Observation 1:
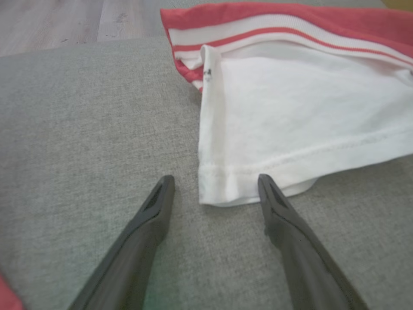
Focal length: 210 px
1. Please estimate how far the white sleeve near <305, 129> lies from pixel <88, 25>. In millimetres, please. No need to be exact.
1364
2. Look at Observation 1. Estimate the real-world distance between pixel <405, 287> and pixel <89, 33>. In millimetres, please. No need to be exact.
1338
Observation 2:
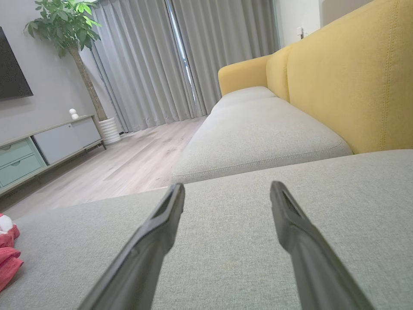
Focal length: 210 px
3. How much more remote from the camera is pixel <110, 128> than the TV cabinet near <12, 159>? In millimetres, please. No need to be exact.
1368
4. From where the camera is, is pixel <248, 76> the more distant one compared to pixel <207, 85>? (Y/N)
N
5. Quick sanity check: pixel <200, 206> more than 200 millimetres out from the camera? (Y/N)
Y
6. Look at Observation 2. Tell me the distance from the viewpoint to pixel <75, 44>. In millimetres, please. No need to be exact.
3026
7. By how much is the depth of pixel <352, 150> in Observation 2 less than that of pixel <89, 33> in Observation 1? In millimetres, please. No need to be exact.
458
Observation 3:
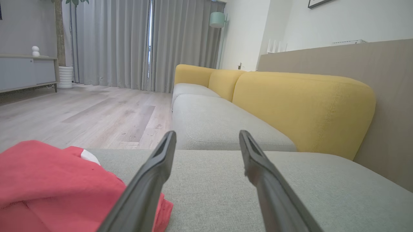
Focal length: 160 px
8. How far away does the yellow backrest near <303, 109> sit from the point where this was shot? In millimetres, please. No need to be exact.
796
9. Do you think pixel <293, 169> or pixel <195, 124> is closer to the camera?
pixel <293, 169>
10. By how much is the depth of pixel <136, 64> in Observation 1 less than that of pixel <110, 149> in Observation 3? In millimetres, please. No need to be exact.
234
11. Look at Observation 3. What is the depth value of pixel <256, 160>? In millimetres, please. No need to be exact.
79
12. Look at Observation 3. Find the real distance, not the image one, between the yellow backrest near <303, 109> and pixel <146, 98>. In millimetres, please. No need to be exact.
2428
